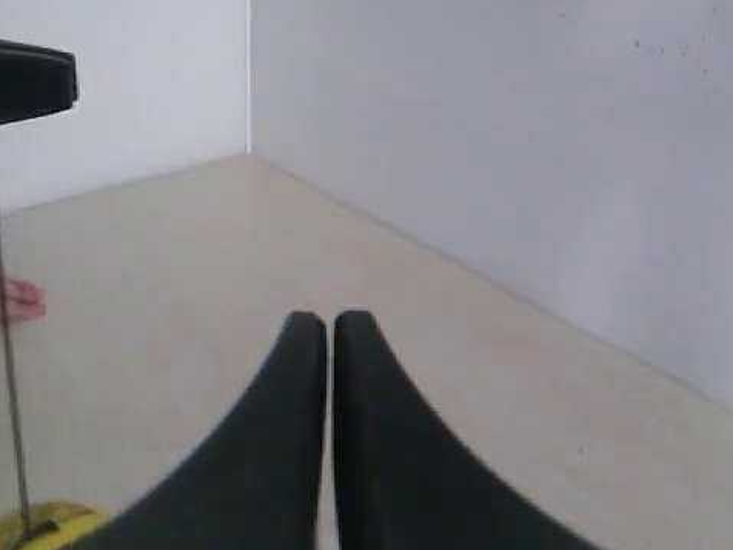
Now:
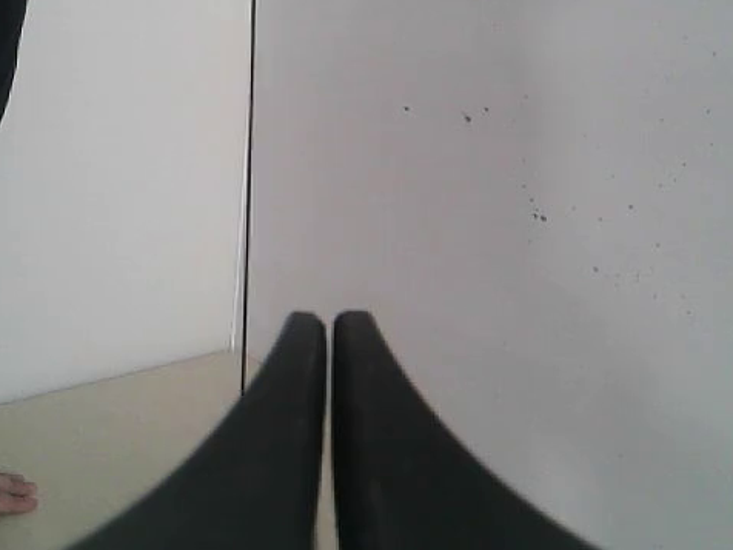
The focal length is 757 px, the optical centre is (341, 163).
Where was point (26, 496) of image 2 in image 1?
[35, 303]
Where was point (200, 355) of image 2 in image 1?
[215, 160]
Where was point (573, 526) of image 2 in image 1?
[599, 315]
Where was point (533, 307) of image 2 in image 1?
[563, 92]
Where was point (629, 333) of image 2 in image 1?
[671, 114]
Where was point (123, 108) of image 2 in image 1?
out of view
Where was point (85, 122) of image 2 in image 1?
out of view
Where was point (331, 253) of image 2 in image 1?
[342, 47]
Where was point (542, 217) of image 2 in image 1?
out of view
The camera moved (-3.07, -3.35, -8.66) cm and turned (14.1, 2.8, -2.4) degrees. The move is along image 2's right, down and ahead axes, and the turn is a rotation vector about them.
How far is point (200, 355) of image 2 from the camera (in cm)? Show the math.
Same point in image 1: (215, 160)
Lens distortion: small
Corrected for the turn = (215, 160) rotated by (-14.1, -2.8, 2.4) degrees = (168, 344)
Disparity in x = 168 − 200 = -32 px
Pixels from centre = 168 − 341 = -173 px
Depth = (focal length × move right − pixels from centre × move ahead) / disparity = (757 × (-3.07) − (-173) × (-8.66)) / (-32) = (-2323.99 − 1498.18) / (-32) = -3822.17 / (-32) = 119.4 cm
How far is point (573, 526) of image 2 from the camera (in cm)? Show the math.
Same point in image 1: (599, 315)
Lens distortion: small
Corrected for the turn = (599, 315) rotated by (-14.1, -2.8, 2.4) degrees = (567, 530)
Disparity in x = 567 − 573 = -6 px, too small to triangulate
Depth by eye ≈ 77.6 cm
